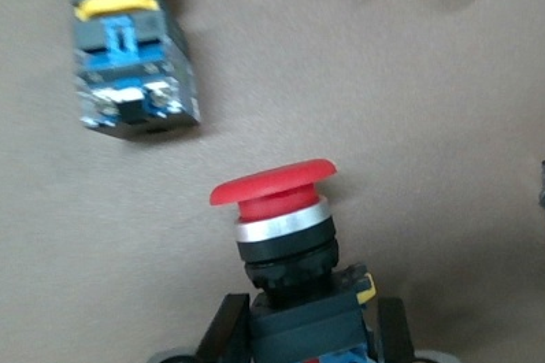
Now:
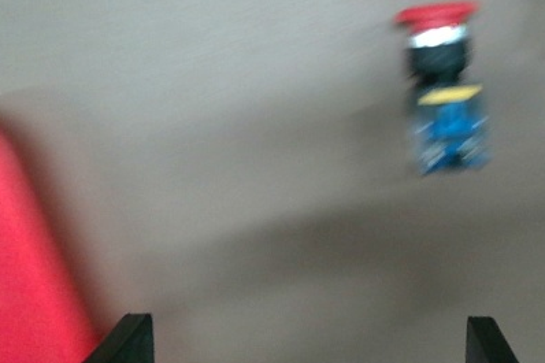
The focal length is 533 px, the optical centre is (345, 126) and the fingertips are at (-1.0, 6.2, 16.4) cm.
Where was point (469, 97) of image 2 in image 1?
[133, 9]
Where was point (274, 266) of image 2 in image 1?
out of view
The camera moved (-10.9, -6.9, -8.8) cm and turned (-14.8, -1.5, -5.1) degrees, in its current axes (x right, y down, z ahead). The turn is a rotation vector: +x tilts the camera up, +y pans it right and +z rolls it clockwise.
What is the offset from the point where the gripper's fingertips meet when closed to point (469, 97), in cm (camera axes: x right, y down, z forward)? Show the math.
Match in image 1: (133, 9)
Lens distortion: small
Without the rotation = (133, 9) rotated by (14.8, 1.5, 5.1) degrees = (147, -166)
Parallax in x = 147 − 469 = -322 px
Pixels from centre = 147 − 345 = -198 px
Depth = (focal length × move right − pixels from centre × move ahead) / parallax = (533 × (-10.9) − (-198) × (-8.8)) / (-322) = (-5809.7 − 1742.4) / (-322) = -7552.1 / (-322) = 23.5 cm
Right of the camera = (x − centre x) × depth / focal length = (469 − 345) × 23.5 / 533 = 5.5 cm
Down from the camera = (y − centre y) × depth / focal length = (97 − 126) × 23.5 / 533 = -1.3 cm
From the fingertips = (right, down, depth) − fingertips = (5.5, -1.3, 23.5) − (-1.0, 6.2, 16.4) = (6.5, -7.5, 7.1) cm
Between the fingers? no
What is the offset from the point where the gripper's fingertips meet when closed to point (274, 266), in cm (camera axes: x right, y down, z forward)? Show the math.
Match in image 1: out of view, so can't triangulate
Depth by eye ≈ 28.0 cm
Right of the camera = (x − centre x) × depth / focal length = (274 − 345) × 28.0 / 533 = -3.7 cm
Down from the camera = (y − centre y) × depth / focal length = (266 − 126) × 28.0 / 533 = 7.4 cm
From the fingertips = (right, down, depth) − fingertips = (-3.7, 7.4, 28.0) − (-1.0, 6.2, 16.4) = (-2.7, 1.2, 11.6) cm
Between the fingers? no
